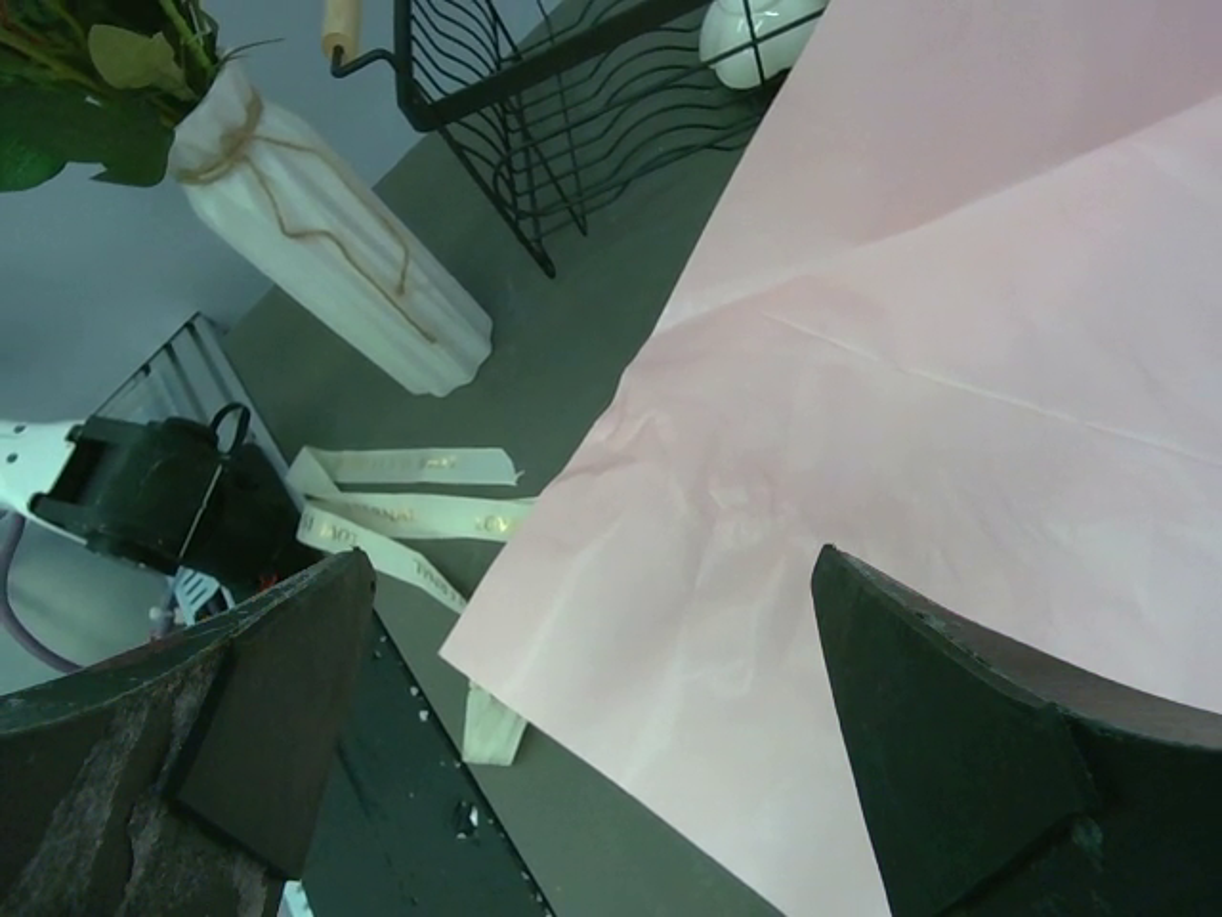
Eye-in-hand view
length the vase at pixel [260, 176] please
231 mm
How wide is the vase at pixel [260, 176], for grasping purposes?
77 mm
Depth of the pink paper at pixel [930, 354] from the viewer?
405 mm
